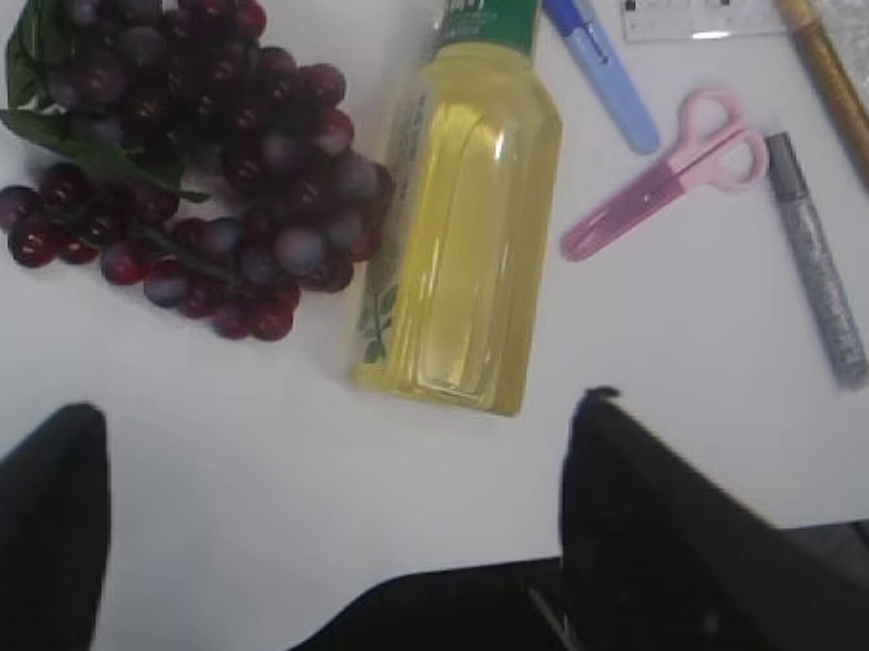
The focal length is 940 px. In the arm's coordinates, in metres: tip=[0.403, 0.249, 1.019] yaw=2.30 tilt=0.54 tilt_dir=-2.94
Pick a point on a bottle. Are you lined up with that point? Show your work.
Bottle: pixel (454, 276)
Going straight down, the gripper lands at: (133, 356)
Error right in the picture: about 0.114 m
Error up in the picture: about 0.033 m
Picture right, in the arm's axes = (cos(yaw), sin(yaw)) = (cos(2.30), sin(2.30)) = (-0.666, 0.746)
Picture up, in the arm's axes = (-sin(yaw), cos(yaw)) = (-0.746, -0.666)
Move = error right * picture right + error up * picture up = 0.114 * (-0.666, 0.746) + 0.033 * (-0.746, -0.666) = (-0.101, 0.063) m
Goal = tip + move = (0.403, 0.249) + (-0.101, 0.063) = (0.302, 0.312) m
Length of the move = sqrt((-0.101)^2 + 0.063^2) = 0.119 m
Lined up (within 0.02 m)? 0.119 >= 0.02, so no
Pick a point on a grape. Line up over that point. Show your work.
Grape: pixel (16, 203)
Going straight down, the gripper lands at: (133, 356)
Error right in the picture: about -0.046 m
Error up in the picture: about 0.058 m
Picture right, in the arm's axes = (cos(yaw), sin(yaw)) = (cos(2.30), sin(2.30)) = (-0.666, 0.746)
Picture up, in the arm's axes = (-sin(yaw), cos(yaw)) = (-0.746, -0.666)
Move = error right * picture right + error up * picture up = -0.046 * (-0.666, 0.746) + 0.058 * (-0.746, -0.666) = (-0.013, -0.073) m
Goal = tip + move = (0.403, 0.249) + (-0.013, -0.073) = (0.390, 0.176) m
Length of the move = sqrt((-0.013)^2 + (-0.073)^2) = 0.074 m
Lined up before moving (within 0.02 m)? 0.074 >= 0.02, so no
